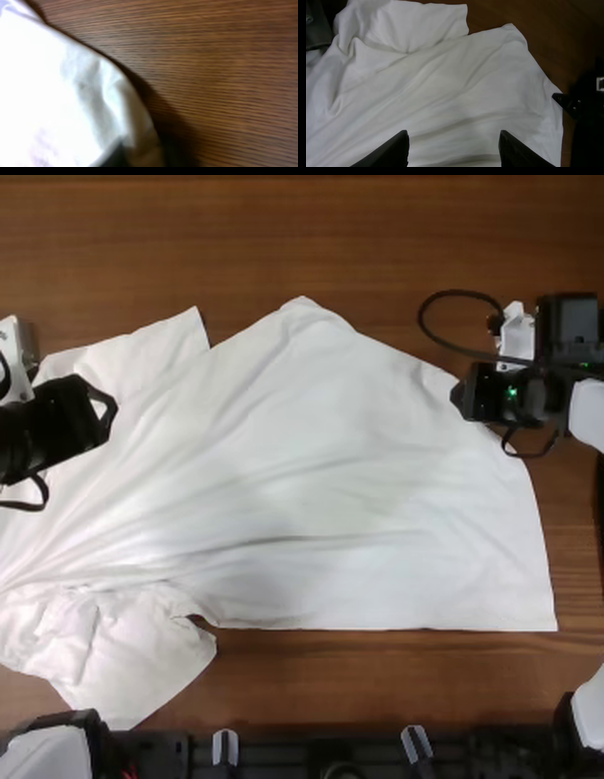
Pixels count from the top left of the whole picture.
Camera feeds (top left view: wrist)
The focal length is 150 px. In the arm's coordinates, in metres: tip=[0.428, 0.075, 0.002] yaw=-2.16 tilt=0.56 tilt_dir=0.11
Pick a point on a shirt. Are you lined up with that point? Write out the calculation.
Shirt: pixel (55, 93)
Where the gripper would land: (147, 138)
Error right in the image ≈ -0.089 m
Error up in the image ≈ 0.026 m
Image right, in the arm's axes = (cos(yaw), sin(yaw)) = (cos(-2.16), sin(-2.16)) = (-0.556, -0.831)
Image up, in the arm's axes = (-sin(yaw), cos(yaw)) = (0.831, -0.556)
Move = error right · image right + error up · image up = -0.089 · (-0.556, -0.831) + 0.026 · (0.831, -0.556) = (0.071, 0.060) m
Target = tip + move = (0.428, 0.075) + (0.071, 0.060) = (0.499, 0.135) m
Distance to move = √(0.071² + 0.060²) = 0.093 m
Lined up (within 0.02 m)? 0.093 ≥ 0.02, so no
